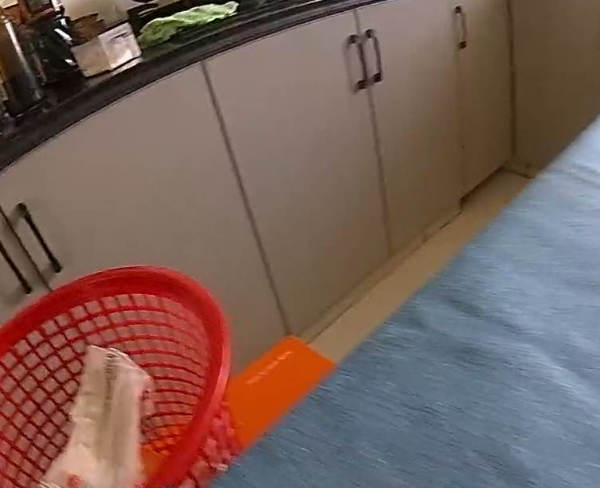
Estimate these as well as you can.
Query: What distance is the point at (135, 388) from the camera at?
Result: roughly 0.289 metres
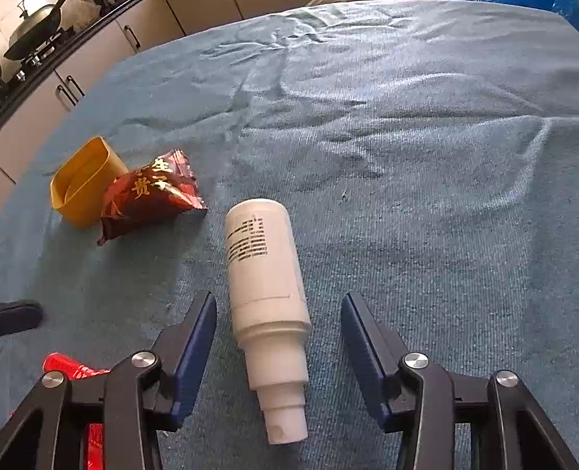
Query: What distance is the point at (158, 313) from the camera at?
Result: roughly 0.153 metres
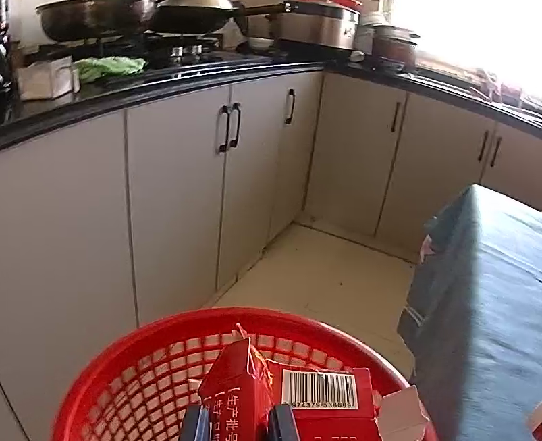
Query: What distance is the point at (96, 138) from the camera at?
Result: roughly 0.669 metres
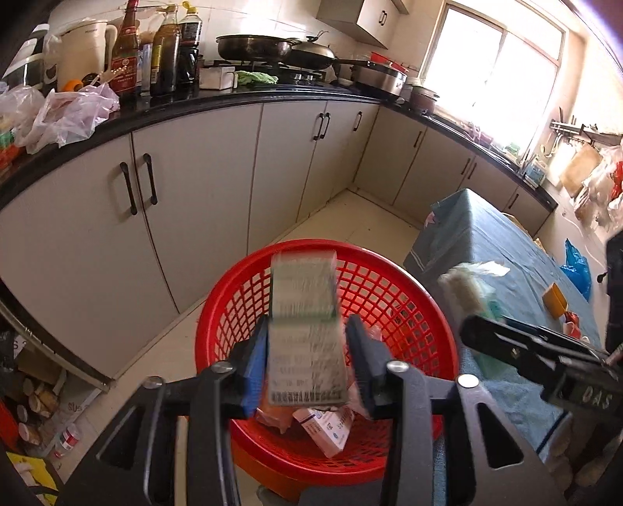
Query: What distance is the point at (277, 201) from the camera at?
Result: roughly 0.992 metres
